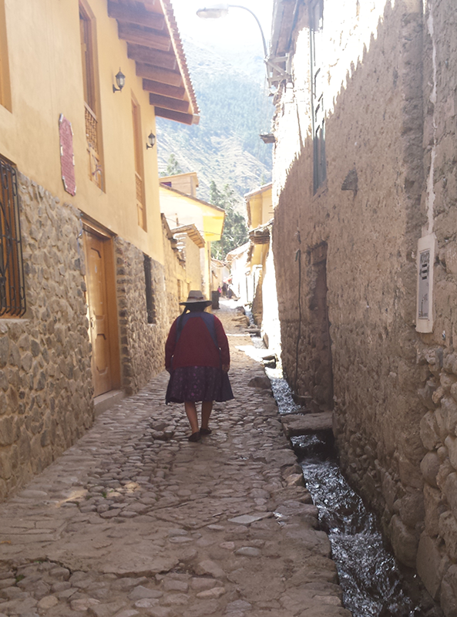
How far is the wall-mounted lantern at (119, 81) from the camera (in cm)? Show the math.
Opposite edges: (120, 68), (113, 92)
True size ≈ 40.6 cm
Size in pixels = √((120 − 113)² + (92 − 68)²) = 25 px
Focal length ≈ 500 px
Depth = focal length × true size / size in pixels = 500 × 40.6 / 25 = 812.0 cm
